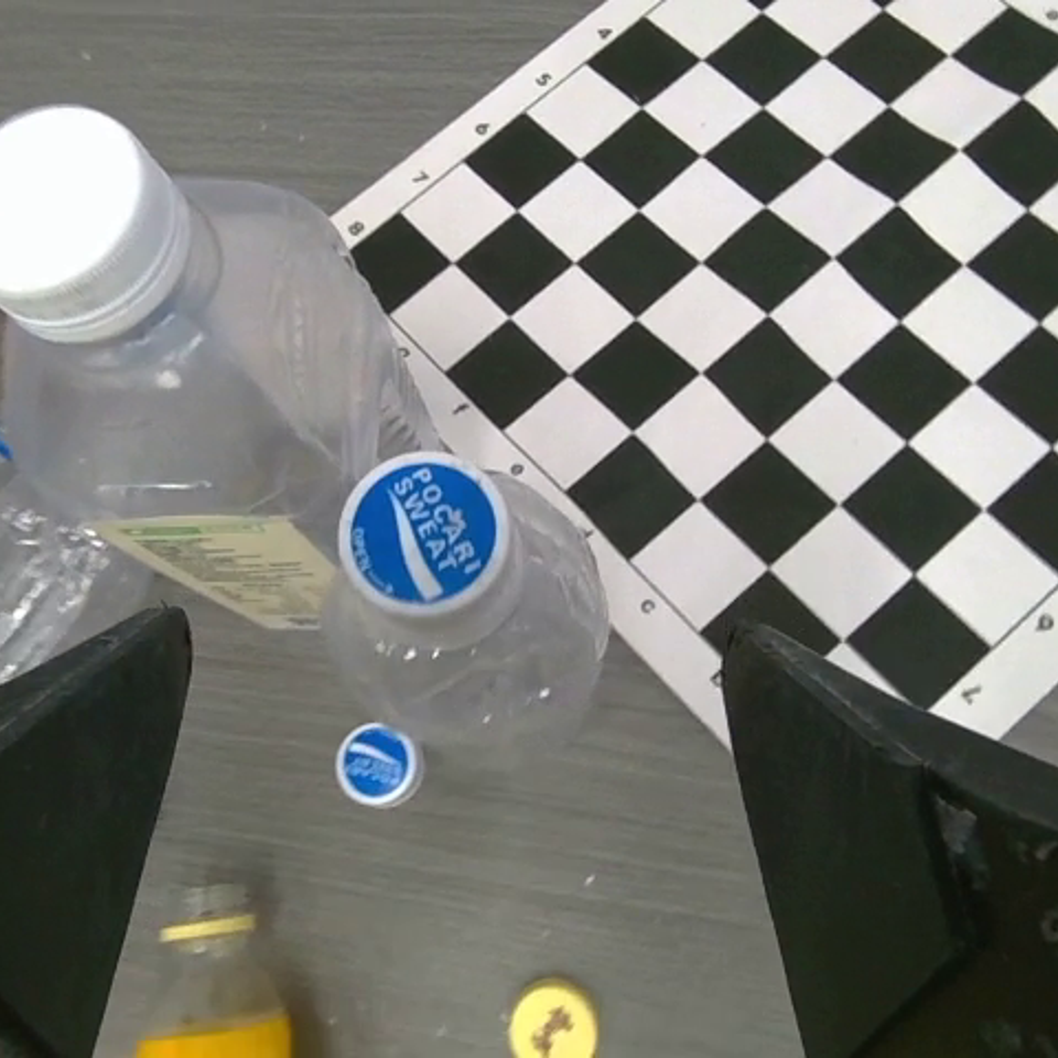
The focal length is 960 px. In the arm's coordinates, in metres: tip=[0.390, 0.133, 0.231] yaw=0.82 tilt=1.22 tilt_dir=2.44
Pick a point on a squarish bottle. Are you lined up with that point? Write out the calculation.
Squarish bottle: at (192, 422)
Where the gripper would land if lowered straight down: (491, 699)
Gap right in the image ~ -0.058 m
Gap up in the image ~ 0.054 m
Image right, in the arm's axes = (cos(yaw), sin(yaw)) = (cos(0.82), sin(0.82)) = (0.682, 0.731)
Image up, in the arm's axes = (-sin(yaw), cos(yaw)) = (-0.731, 0.682)
Move = gap right * image right + gap up * image up = -0.058 * (0.682, 0.731) + 0.054 * (-0.731, 0.682) = (-0.079, -0.006) m
Goal = tip + move = (0.390, 0.133) + (-0.079, -0.006) = (0.311, 0.127) m
Distance to move = sqrt((-0.079)**2 + (-0.006)**2) = 0.079 m
Lined up (within 0.02 m)? 0.079 >= 0.02, so no
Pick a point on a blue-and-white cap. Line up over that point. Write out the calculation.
Blue-and-white cap: at (422, 532)
Where the gripper would land if lowered straight down: (491, 699)
Gap right in the image ~ -0.005 m
Gap up in the image ~ 0.019 m
Image right, in the arm's axes = (cos(yaw), sin(yaw)) = (cos(0.82), sin(0.82)) = (0.682, 0.731)
Image up, in the arm's axes = (-sin(yaw), cos(yaw)) = (-0.731, 0.682)
Move = gap right * image right + gap up * image up = -0.005 * (0.682, 0.731) + 0.019 * (-0.731, 0.682) = (-0.017, 0.009) m
Goal = tip + move = (0.390, 0.133) + (-0.017, 0.009) = (0.373, 0.142) m
Distance to move = sqrt((-0.017)**2 + 0.009**2) = 0.019 m
Lined up before moving (within 0.02 m)? 0.019 < 0.02, so yes
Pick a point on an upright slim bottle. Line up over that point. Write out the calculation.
Upright slim bottle: at (525, 644)
Where the gripper would land if lowered straight down: (491, 699)
Gap right in the image ~ 0.008 m
Gap up in the image ~ 0.009 m
Image right, in the arm's axes = (cos(yaw), sin(yaw)) = (cos(0.82), sin(0.82)) = (0.682, 0.731)
Image up, in the arm's axes = (-sin(yaw), cos(yaw)) = (-0.731, 0.682)
Move = gap right * image right + gap up * image up = 0.008 * (0.682, 0.731) + 0.009 * (-0.731, 0.682) = (-0.001, 0.012) m
Goal = tip + move = (0.390, 0.133) + (-0.001, 0.012) = (0.389, 0.145) m
Distance to move = sqrt((-0.001)**2 + 0.012**2) = 0.012 m
Lined up before moving (within 0.02 m)? 0.012 < 0.02, so yes
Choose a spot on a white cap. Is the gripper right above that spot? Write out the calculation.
White cap: at (62, 221)
Where the gripper would land if lowered straight down: (491, 699)
Gap right in the image ~ -0.066 m
Gap up in the image ~ 0.072 m
Image right, in the arm's axes = (cos(yaw), sin(yaw)) = (cos(0.82), sin(0.82)) = (0.682, 0.731)
Image up, in the arm's axes = (-sin(yaw), cos(yaw)) = (-0.731, 0.682)
Move = gap right * image right + gap up * image up = -0.066 * (0.682, 0.731) + 0.072 * (-0.731, 0.682) = (-0.098, 0.001) m
Goal = tip + move = (0.390, 0.133) + (-0.098, 0.001) = (0.292, 0.134) m
Distance to move = sqrt((-0.098)**2 + 0.001**2) = 0.098 m
Lined up (within 0.02 m)? 0.098 >= 0.02, so no
